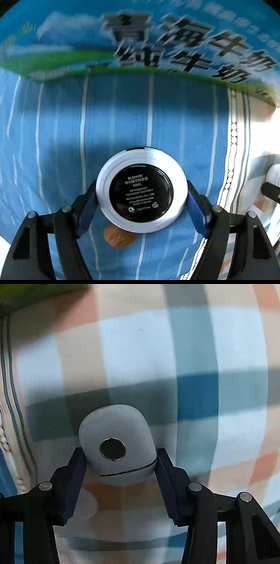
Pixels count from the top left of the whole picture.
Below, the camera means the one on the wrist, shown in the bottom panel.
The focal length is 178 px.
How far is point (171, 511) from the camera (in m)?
0.071
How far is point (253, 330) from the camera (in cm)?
9.3
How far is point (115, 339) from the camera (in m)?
0.108
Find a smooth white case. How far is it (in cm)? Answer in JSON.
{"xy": [118, 444], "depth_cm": 10.5}
